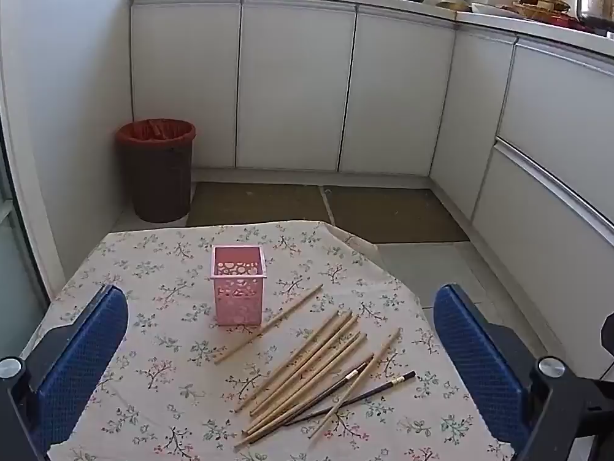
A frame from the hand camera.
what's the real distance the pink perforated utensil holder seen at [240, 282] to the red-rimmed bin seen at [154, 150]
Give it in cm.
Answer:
about 73.0 cm
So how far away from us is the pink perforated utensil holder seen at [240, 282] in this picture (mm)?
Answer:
about 508 mm
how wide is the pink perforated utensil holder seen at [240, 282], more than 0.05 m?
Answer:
yes
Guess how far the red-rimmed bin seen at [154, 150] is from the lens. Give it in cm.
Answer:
about 111.2 cm
